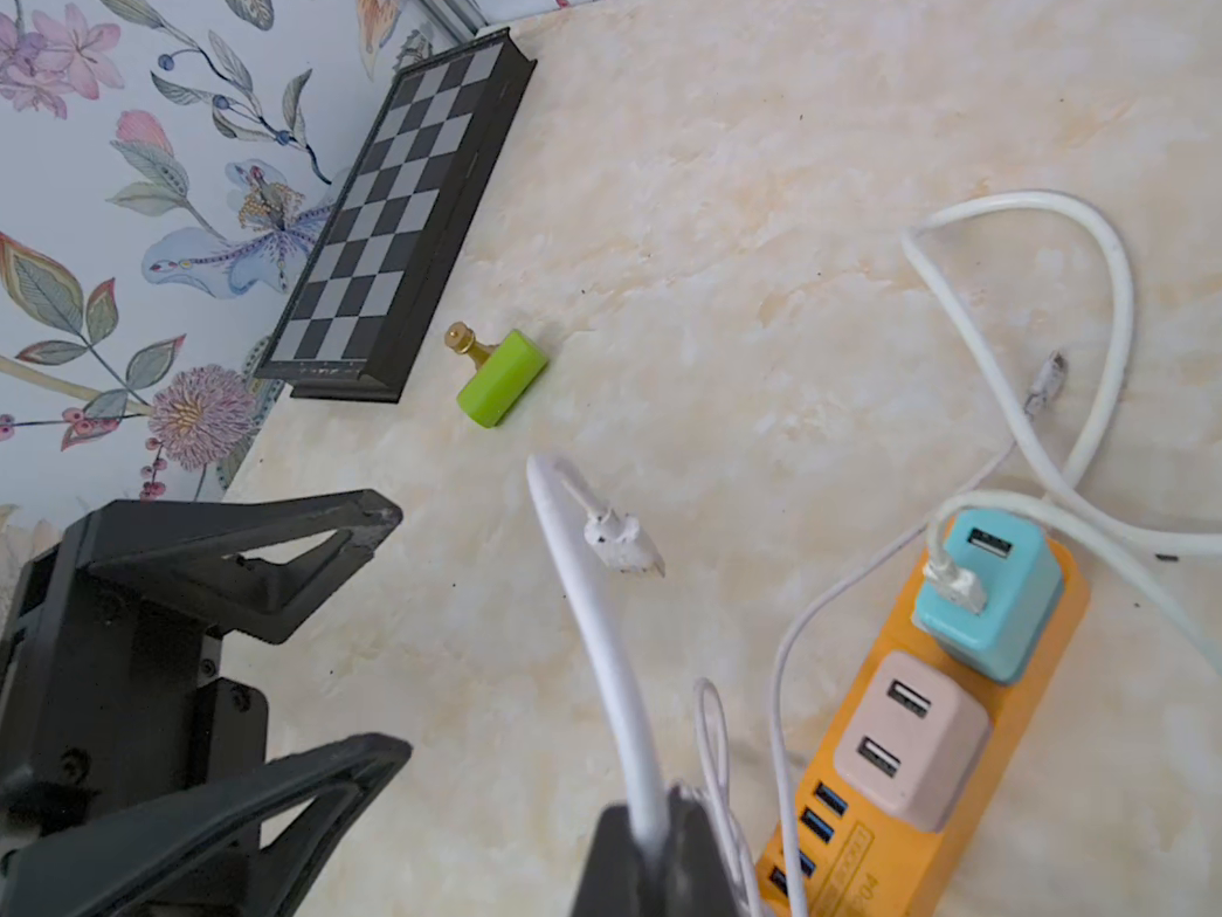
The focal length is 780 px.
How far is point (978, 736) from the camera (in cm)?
24.3
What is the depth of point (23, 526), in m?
0.633
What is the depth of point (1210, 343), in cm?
29.7
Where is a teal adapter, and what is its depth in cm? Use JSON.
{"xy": [996, 545], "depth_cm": 23.9}
